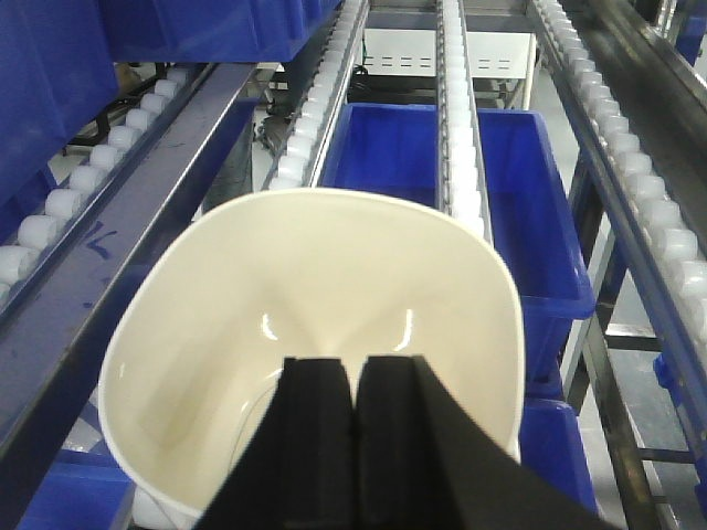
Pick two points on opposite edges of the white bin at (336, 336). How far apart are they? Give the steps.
Physical size ≈ 15.2 cm
Opposite edges: (98, 386), (519, 298)
Size in pixels = √((519 - 98)² + (386 - 298)²) = 430 px
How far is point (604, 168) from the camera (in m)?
0.510
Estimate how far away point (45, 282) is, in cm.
32.5
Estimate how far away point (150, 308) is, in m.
0.217
